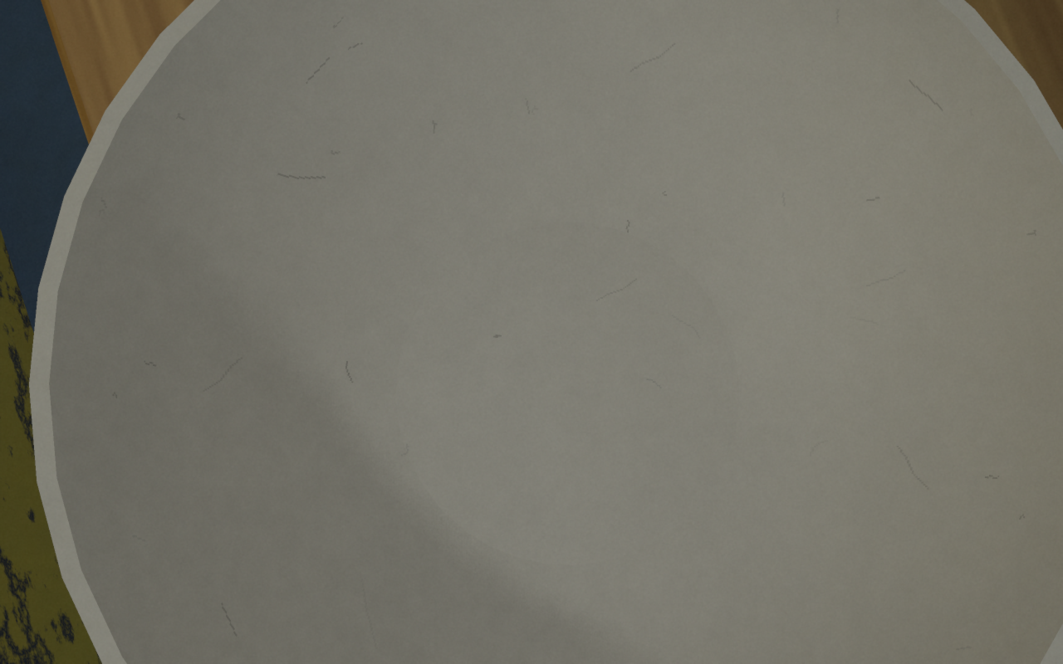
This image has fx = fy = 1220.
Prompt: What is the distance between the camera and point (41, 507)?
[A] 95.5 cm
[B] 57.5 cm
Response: [A] 95.5 cm

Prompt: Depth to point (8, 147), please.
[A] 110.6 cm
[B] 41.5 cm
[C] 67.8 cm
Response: [A] 110.6 cm

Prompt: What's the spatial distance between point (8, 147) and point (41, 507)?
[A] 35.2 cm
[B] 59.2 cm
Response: [A] 35.2 cm

